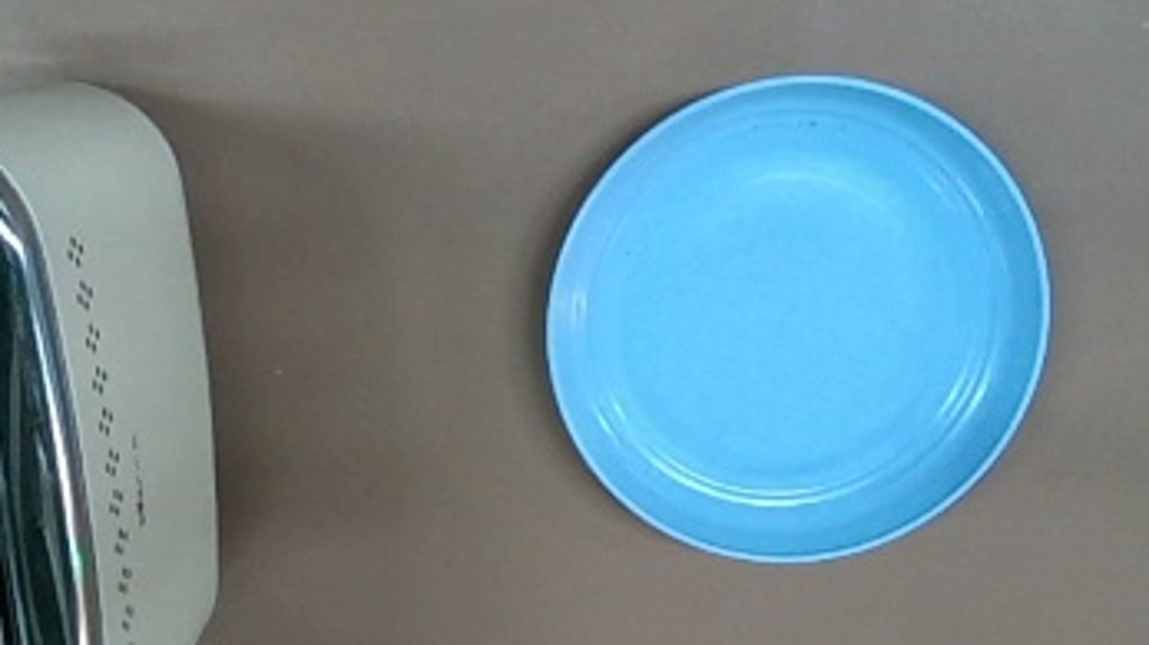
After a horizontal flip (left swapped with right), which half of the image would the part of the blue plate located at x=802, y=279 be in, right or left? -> Left
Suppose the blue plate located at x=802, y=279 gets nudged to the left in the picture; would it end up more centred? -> Yes
